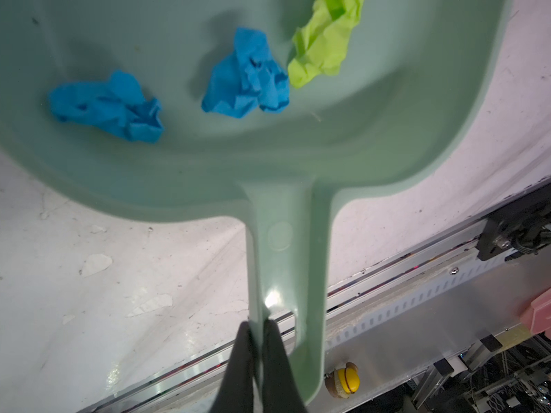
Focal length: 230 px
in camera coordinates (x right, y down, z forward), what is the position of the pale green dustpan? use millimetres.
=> 49, -32, 101
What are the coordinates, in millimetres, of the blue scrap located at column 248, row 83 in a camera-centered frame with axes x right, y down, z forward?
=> -3, -35, 72
